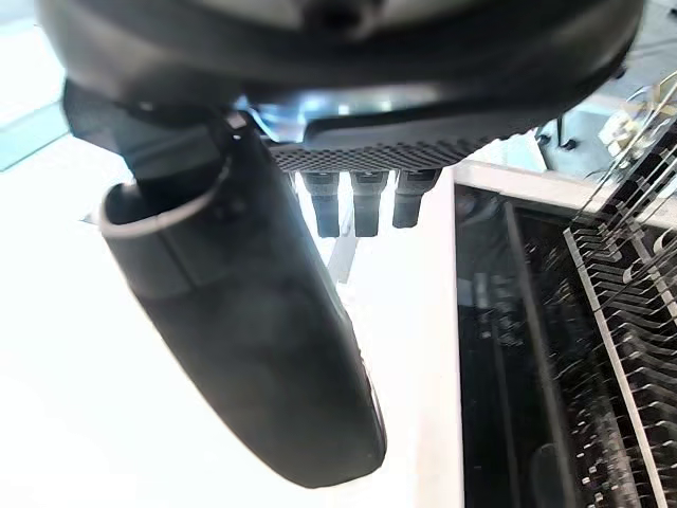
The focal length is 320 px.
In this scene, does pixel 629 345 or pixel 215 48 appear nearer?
pixel 215 48

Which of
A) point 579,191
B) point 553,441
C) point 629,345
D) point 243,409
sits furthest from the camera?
point 579,191

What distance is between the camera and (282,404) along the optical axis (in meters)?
0.065

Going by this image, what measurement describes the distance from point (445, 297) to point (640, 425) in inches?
10.10

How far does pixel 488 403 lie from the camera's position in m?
0.334

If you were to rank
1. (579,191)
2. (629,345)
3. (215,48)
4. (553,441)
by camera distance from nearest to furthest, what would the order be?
(215,48), (553,441), (629,345), (579,191)

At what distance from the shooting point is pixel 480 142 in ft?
0.206

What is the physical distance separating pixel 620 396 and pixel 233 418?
489 mm

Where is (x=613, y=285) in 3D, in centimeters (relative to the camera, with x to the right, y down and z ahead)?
(41.5, 4.1, 48.5)

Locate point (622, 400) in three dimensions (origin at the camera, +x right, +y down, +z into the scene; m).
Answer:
(0.332, 0.169, 0.371)

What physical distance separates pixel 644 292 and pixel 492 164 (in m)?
0.351

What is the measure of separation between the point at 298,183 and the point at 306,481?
10.4 cm

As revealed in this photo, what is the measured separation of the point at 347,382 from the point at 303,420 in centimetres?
1.2

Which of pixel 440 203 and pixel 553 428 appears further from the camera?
pixel 440 203

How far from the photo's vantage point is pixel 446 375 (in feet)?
1.030

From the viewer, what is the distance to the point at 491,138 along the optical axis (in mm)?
60

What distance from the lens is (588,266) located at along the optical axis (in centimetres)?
51.2

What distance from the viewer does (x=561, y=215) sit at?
1.972 ft

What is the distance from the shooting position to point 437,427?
0.921 feet

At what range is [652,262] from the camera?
50.4 cm

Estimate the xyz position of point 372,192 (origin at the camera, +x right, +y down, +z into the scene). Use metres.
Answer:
(0.013, -0.030, 0.142)

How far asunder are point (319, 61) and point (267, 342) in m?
0.046
